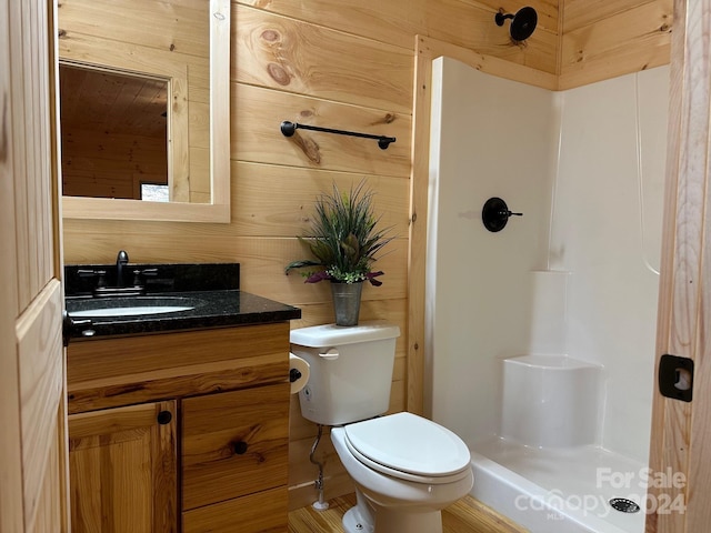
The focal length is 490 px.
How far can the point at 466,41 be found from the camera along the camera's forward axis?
2.22 metres

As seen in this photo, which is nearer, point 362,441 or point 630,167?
point 362,441

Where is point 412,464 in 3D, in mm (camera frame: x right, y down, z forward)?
(165, 570, 1400)

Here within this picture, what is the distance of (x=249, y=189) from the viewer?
1.76 metres

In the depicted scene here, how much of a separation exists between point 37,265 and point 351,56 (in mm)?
1679

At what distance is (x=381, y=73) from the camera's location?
202 centimetres

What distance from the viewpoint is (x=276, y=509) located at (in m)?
1.31

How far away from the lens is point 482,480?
1981 mm

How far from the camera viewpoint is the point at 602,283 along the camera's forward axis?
2334 mm

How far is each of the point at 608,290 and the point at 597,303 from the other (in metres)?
0.09

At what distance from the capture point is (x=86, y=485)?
1060 mm

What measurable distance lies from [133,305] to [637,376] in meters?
2.10

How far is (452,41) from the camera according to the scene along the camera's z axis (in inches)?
86.1

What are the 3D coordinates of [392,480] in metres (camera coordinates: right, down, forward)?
(0.11, 0.62, 1.40)

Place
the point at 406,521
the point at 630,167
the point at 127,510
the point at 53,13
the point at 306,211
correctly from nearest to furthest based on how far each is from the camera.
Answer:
1. the point at 53,13
2. the point at 127,510
3. the point at 406,521
4. the point at 306,211
5. the point at 630,167

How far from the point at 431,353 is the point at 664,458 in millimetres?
1458

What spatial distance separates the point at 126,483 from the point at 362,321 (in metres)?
1.08

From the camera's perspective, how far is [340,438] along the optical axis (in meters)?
1.66

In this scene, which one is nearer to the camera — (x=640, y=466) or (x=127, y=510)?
(x=127, y=510)

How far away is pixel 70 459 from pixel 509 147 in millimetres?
2129

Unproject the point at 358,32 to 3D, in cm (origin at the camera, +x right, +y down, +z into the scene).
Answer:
(1, -94, 195)

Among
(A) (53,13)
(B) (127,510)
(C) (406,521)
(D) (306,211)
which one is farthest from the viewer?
(D) (306,211)

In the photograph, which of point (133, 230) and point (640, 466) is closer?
point (133, 230)
